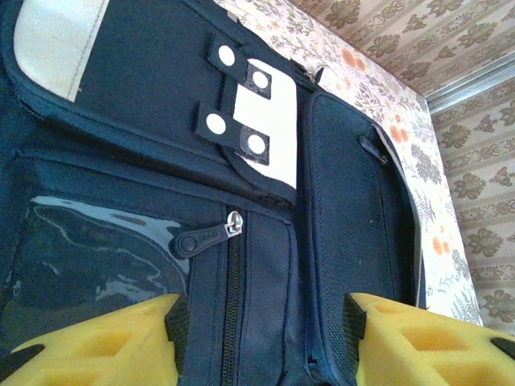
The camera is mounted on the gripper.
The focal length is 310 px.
The approach depth from the fingertips to the backpack seen at <265, 160> is about 13.0 cm.
